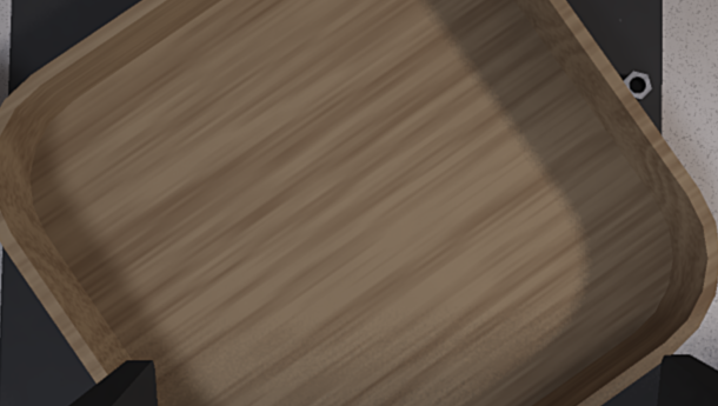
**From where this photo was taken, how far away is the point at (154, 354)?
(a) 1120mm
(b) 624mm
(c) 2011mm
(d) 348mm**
(d) 348mm

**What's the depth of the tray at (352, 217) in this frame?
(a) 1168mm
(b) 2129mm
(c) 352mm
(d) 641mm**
(c) 352mm

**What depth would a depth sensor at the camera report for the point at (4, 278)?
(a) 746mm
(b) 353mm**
(b) 353mm

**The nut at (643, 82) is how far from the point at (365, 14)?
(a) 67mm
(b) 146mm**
(b) 146mm

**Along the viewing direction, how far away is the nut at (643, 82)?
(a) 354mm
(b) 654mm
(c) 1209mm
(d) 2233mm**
(a) 354mm

